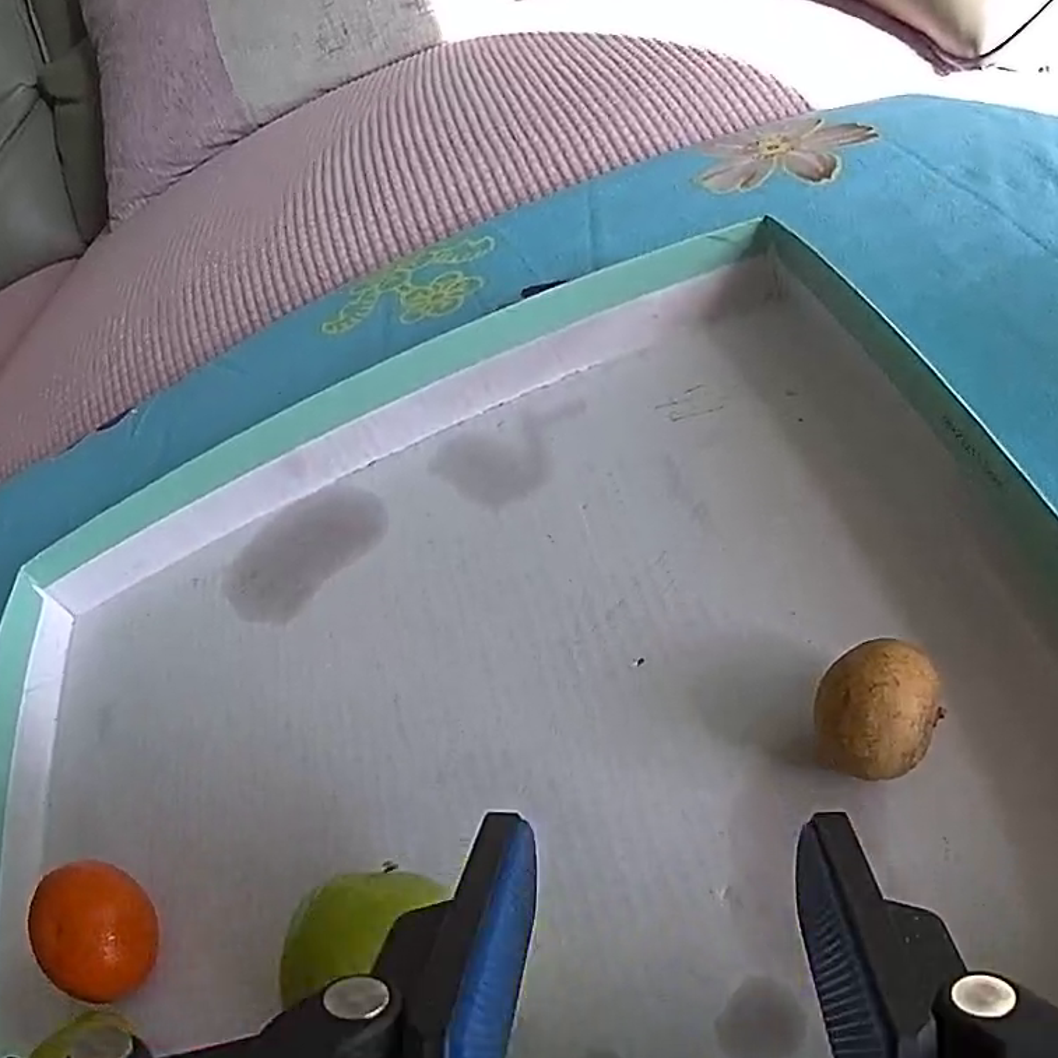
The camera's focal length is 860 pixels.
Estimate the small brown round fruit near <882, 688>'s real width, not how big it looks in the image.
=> 0.9 in
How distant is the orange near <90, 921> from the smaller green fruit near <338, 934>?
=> 3.0 in
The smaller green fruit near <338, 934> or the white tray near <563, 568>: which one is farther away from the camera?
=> the white tray
